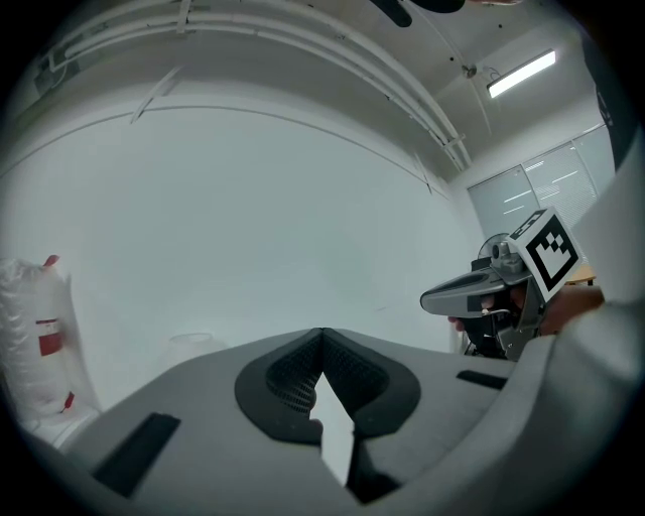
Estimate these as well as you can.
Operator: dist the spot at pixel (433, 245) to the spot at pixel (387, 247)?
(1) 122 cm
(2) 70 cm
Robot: (2)
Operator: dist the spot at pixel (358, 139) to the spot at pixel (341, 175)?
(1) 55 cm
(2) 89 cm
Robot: (1)
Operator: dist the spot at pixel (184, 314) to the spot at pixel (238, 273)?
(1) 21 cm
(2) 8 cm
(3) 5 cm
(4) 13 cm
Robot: (1)
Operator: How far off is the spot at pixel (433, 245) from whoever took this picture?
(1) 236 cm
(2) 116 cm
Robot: (2)
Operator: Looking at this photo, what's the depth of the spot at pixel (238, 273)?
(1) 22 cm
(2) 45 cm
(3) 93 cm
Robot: (2)
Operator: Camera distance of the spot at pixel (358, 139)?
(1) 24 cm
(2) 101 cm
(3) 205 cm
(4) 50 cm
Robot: (2)
